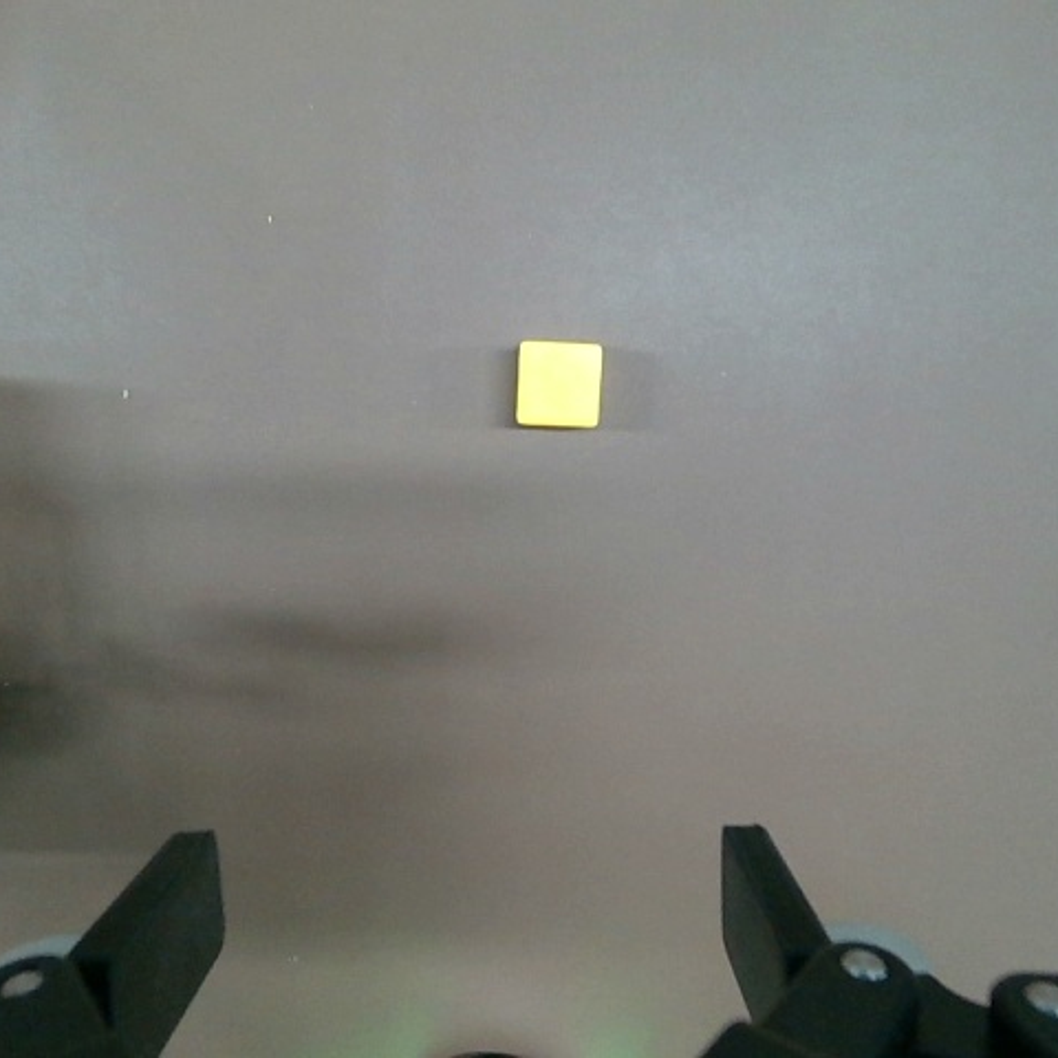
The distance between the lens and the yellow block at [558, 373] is 52.2 centimeters.
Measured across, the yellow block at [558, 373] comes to 5.0 centimeters.
